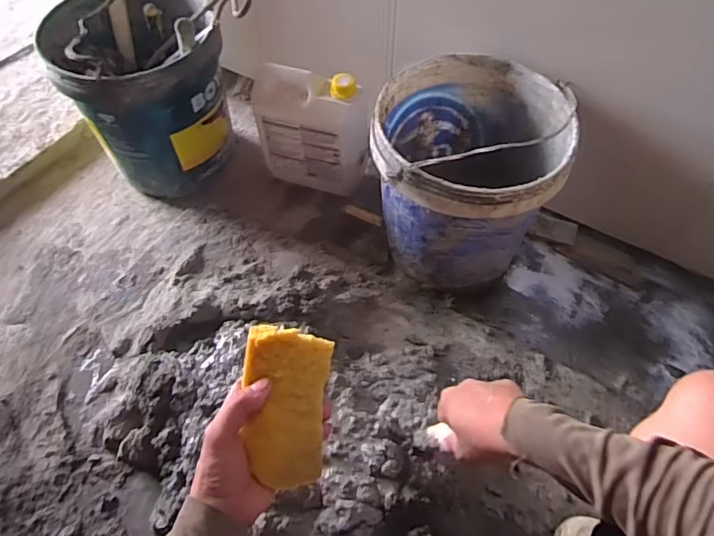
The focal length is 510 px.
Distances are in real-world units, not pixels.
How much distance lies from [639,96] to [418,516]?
2.237 feet

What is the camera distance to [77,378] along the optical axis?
83.6 centimetres

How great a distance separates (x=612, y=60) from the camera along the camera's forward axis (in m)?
0.766

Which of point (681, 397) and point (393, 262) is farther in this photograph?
point (393, 262)

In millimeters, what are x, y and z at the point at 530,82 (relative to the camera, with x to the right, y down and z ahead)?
(278, -297, 816)

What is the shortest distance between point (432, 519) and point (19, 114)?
120.5 cm

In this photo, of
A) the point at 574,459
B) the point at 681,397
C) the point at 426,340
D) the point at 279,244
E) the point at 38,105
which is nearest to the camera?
the point at 574,459

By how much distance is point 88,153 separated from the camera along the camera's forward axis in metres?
1.166

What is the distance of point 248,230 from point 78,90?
1.230 feet

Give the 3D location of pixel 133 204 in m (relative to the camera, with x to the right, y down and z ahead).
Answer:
(-0.472, -0.135, 1.082)

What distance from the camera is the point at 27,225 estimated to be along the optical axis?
3.398 feet

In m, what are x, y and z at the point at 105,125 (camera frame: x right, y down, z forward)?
(-0.449, -0.256, 0.917)

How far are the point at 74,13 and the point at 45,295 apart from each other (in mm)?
507

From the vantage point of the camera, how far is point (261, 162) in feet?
3.692

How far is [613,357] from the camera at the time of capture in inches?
35.39

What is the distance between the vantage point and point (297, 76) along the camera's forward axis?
91.9 cm

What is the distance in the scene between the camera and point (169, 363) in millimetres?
780

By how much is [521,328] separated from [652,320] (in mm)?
243

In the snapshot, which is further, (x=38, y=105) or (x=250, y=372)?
(x=38, y=105)

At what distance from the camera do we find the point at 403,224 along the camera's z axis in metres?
0.835

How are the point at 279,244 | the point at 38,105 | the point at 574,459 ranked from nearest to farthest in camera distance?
the point at 574,459, the point at 279,244, the point at 38,105

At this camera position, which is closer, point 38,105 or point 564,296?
point 564,296

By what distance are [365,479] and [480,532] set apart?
0.179m
